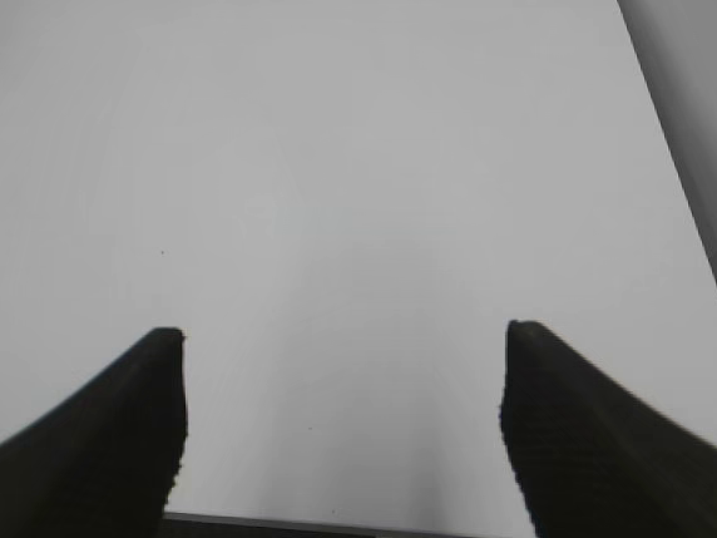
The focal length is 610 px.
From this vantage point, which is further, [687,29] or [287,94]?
[687,29]

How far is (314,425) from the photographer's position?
1.110ft

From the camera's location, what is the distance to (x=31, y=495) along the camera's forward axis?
69 millimetres

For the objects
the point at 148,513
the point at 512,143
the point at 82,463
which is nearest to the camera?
the point at 82,463

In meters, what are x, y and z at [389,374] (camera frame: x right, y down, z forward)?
(0.018, 0.061, 0.359)

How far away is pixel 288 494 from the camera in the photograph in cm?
31.8

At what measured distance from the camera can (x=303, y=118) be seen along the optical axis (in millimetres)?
470

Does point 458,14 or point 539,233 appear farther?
point 458,14

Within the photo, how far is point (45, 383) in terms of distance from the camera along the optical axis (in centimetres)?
33.6

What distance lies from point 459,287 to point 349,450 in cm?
12.7

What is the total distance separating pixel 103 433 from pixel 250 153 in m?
0.377

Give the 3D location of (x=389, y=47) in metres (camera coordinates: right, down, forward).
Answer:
(0.027, -0.193, 0.529)

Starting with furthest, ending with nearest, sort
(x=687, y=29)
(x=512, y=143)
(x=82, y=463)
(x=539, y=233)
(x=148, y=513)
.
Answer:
(x=687, y=29) > (x=512, y=143) > (x=539, y=233) > (x=148, y=513) > (x=82, y=463)

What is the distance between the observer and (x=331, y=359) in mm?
360

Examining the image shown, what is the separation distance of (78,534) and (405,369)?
0.294 m

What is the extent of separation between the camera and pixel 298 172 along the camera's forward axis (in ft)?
1.437

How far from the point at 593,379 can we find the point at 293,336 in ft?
0.920

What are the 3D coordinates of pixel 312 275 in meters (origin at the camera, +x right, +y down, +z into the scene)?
(-0.029, 0.004, 0.391)

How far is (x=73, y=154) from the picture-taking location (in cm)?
42.6

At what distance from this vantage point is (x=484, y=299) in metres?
0.394

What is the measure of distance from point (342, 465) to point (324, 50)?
1.136 feet

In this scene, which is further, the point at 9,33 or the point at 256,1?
the point at 256,1

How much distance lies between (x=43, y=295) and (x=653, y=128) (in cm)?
46.6
